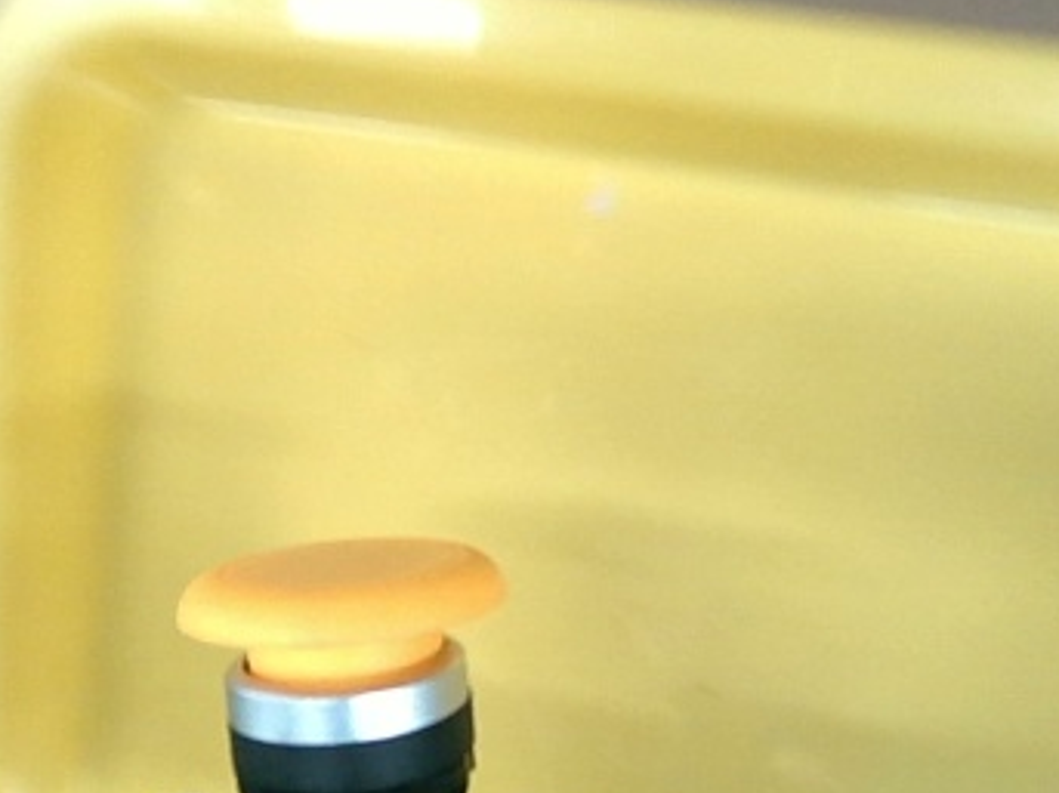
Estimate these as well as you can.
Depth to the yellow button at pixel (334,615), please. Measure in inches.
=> Roughly 5.6 in from the viewpoint.
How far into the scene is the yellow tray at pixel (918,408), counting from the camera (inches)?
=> Looks like 8.3 in.
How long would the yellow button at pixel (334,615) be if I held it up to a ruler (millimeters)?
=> It comes to about 39 mm.
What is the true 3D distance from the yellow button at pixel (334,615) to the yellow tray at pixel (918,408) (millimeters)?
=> ~123 mm
